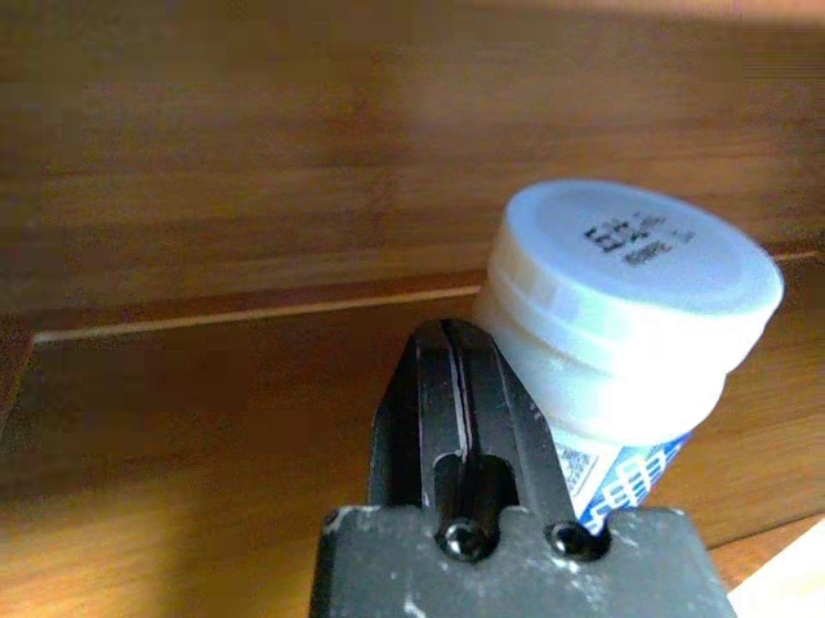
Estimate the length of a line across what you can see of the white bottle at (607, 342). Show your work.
Physical span ≈ 4.6 cm
Endpoints: (489, 265), (710, 410)
Span in the image = √((710 - 489)² + (410 - 265)²) = 264 px
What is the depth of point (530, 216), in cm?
9.4
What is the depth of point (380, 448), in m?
0.075
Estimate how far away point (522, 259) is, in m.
0.084
